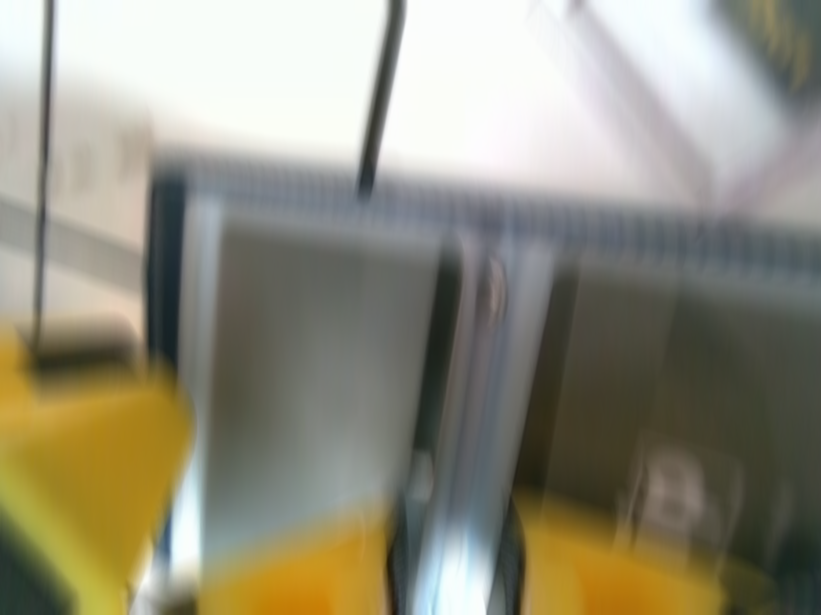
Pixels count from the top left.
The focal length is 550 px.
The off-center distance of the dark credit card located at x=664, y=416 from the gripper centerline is 0.03m right.
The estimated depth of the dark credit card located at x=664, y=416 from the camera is 0.09m.
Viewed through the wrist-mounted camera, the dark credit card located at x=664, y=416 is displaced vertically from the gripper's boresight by 0.02m up.
